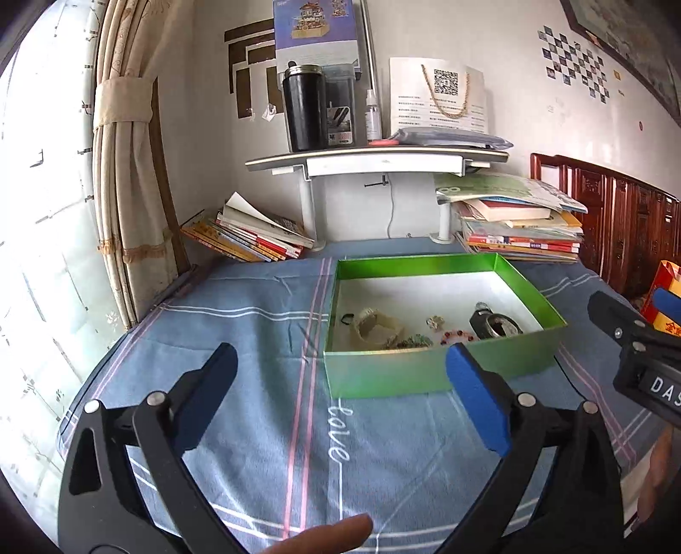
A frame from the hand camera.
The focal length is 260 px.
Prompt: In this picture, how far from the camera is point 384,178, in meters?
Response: approx. 0.607 meters

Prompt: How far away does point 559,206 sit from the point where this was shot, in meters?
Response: approx. 0.350 meters

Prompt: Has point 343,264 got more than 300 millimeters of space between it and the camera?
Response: yes

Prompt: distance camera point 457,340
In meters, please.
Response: approx. 0.316 meters

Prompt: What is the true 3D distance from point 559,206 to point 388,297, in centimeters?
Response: approx. 37.7 centimeters

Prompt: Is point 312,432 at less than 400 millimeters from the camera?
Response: yes

